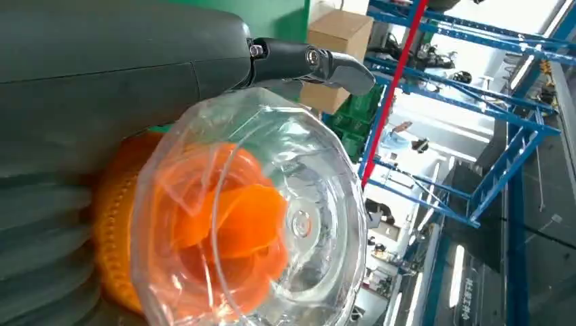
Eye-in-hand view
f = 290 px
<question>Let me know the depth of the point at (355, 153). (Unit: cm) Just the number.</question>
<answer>321.7</answer>
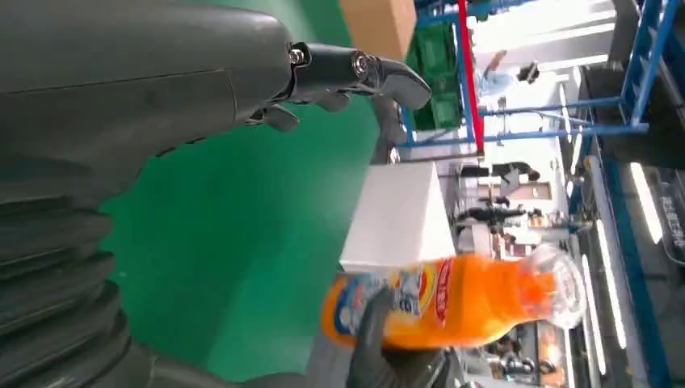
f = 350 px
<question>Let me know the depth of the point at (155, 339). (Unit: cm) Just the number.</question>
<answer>34.7</answer>
